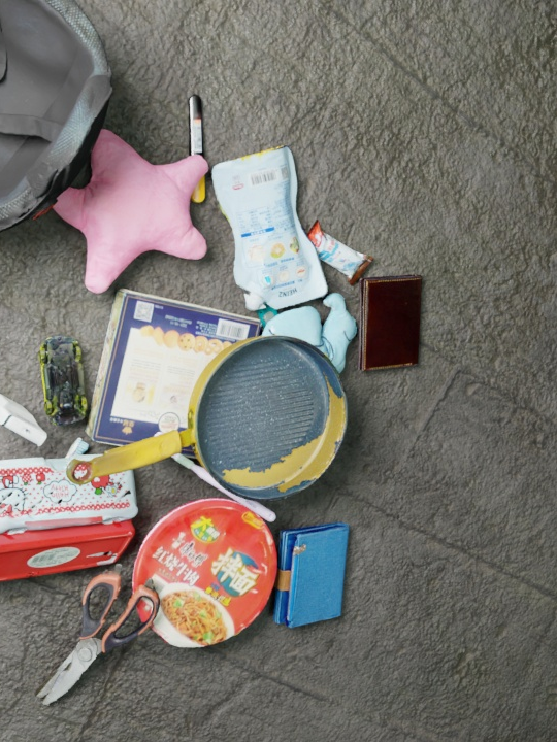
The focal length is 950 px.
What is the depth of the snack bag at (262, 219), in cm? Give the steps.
Edge pixels: (248, 154), (288, 306)
True size across the view ≈ 19.0 cm
Size in pixels = √((288 − 248)² + (306 − 154)²) = 157 px
Depth = focal length × true size ÷ size in pixels = 950 × 19.0 ÷ 157 = 115.0 cm
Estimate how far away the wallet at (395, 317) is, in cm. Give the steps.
Edge pixels: (391, 276), (390, 367)
True size across the view ≈ 12.0 cm
Size in pixels = √((391 − 390)² + (367 − 276)²) = 91 px
Depth = focal length × true size ÷ size in pixels = 950 × 12.0 ÷ 91 = 125.3 cm
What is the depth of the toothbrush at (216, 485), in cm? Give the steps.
Edge pixels: (173, 454), (275, 520)
True size across the view ≈ 14.6 cm
Size in pixels = √((275 − 173)² + (520 − 454)²) = 121 px
Depth = focal length × true size ÷ size in pixels = 950 × 14.6 ÷ 121 = 114.6 cm
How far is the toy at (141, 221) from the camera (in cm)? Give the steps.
Edge pixels: (102, 129), (102, 293)
True size across the view ≈ 18.5 cm
Size in pixels = 293 − 129 = 164 px
Depth = focal length × true size ÷ size in pixels = 950 × 18.5 ÷ 164 = 107.2 cm
